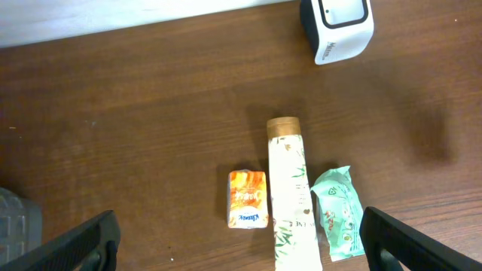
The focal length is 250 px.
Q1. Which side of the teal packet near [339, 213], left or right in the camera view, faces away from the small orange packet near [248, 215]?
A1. right

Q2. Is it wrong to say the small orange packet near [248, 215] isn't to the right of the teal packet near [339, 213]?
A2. no

